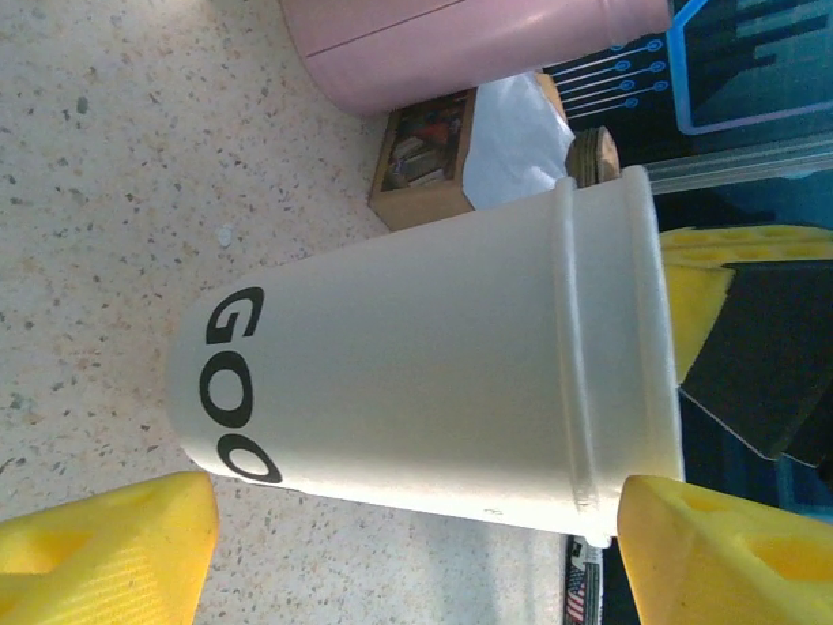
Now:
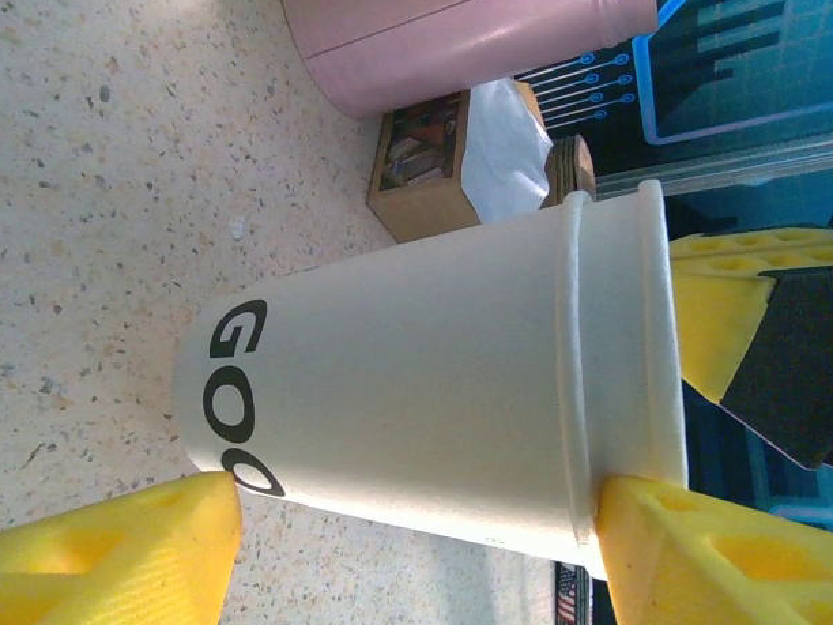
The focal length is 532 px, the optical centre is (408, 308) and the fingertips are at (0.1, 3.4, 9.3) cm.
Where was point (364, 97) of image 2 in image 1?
[366, 96]
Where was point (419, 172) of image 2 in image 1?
[422, 173]
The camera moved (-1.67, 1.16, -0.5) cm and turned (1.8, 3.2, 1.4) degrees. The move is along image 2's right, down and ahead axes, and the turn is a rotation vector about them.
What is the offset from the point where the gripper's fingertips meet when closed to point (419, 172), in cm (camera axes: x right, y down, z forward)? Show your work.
Match in image 1: (422, 173)
Lens distortion: small
With the camera's turn undone = (422, 173) rotated by (-1.8, -3.2, -1.4) degrees = (389, 191)
Disparity in x = 389 - 419 = -30 px
Pixels from centre = 389 - 408 = -19 px
Depth = (focal length × move right - pixels from centre × move ahead) / disparity = (532 × (-1.67) - (-19) × (-0.5)) / (-30) = (-888.44 - 9.5) / (-30) = -897.94 / (-30) = 29.9 cm
Right of the camera = (x - centre x) × depth / focal length = (419 - 408) × 29.9 / 532 = 0.6 cm
Down from the camera = (y - centre y) × depth / focal length = (172 - 308) × 29.9 / 532 = -7.6 cm
Offset = (right, down, depth) - fingertips = (0.6, -7.6, 29.9) - (0.1, 3.4, 9.3) = (0.5, -11.0, 20.6) cm
Would the fingertips close on that exact spot? no
